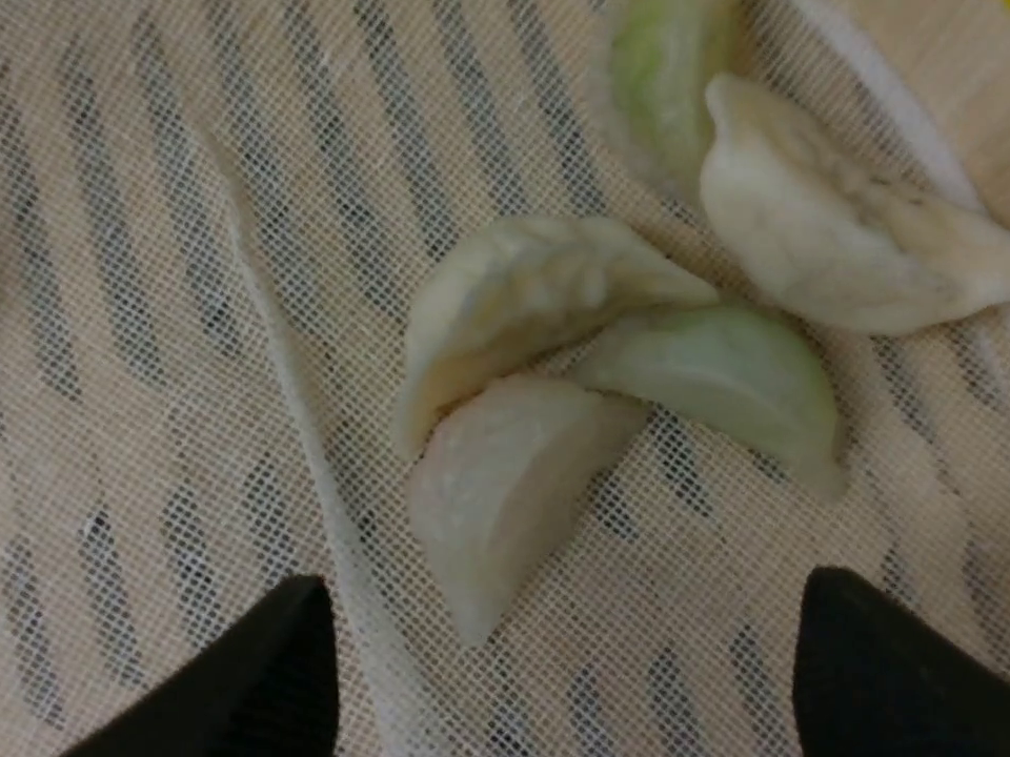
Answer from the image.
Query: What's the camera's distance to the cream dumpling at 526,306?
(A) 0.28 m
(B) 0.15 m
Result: (B) 0.15 m
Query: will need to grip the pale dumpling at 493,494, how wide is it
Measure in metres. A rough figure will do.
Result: 0.03 m
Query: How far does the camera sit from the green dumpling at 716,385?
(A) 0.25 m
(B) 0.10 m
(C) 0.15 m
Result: (C) 0.15 m
